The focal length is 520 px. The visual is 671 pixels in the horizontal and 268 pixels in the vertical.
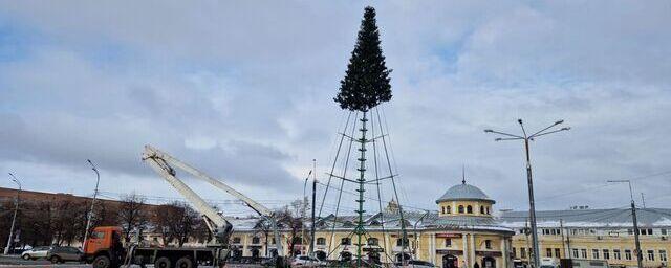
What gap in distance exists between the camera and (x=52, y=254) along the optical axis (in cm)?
4747

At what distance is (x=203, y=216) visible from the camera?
37250 mm

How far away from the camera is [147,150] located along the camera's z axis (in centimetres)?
3816

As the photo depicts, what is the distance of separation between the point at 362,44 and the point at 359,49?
401mm

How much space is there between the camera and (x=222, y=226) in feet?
118

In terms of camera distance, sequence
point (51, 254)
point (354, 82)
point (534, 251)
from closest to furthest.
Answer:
1. point (534, 251)
2. point (354, 82)
3. point (51, 254)

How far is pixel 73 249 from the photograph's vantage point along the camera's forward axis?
4856 cm

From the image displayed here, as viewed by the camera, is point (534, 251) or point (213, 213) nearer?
point (534, 251)

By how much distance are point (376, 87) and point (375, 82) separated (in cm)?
34

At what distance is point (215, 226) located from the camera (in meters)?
36.7

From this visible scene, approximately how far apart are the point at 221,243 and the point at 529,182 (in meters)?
20.3

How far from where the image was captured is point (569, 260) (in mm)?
35031

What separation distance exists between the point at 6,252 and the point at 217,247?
150ft

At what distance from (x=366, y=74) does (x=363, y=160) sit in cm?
547

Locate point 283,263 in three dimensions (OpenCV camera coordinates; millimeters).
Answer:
(-3325, 8295, 33500)

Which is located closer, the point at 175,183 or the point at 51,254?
the point at 175,183

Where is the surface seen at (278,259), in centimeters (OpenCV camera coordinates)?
(-368, 807, 3369)

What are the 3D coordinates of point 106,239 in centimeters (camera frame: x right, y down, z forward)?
(-1507, 693, 3441)

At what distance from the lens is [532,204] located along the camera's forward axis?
27656 mm

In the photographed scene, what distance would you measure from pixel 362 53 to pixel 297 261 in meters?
30.4

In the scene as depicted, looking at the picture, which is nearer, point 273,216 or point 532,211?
point 532,211

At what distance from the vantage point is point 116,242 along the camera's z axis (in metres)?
34.9

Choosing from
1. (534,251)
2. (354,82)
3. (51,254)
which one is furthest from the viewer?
(51,254)
